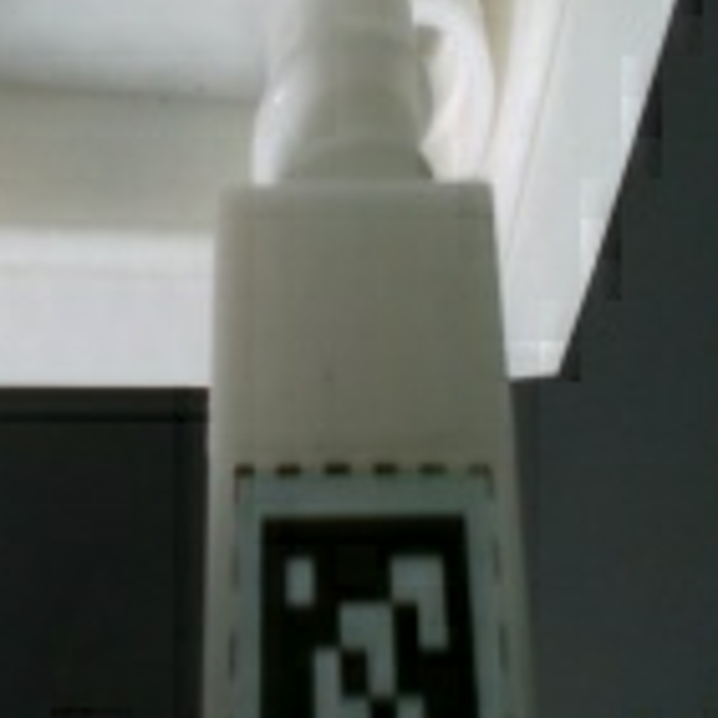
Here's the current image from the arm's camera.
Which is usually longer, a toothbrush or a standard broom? A standard broom is usually much longer than a toothbrush.
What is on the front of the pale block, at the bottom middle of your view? A black-and-white square marker tag
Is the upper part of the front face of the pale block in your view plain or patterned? It is plain, with no printed pattern on it.
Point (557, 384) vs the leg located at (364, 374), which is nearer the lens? leg located at (364, 374)
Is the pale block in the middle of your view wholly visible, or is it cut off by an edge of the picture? Cut off at the bottom
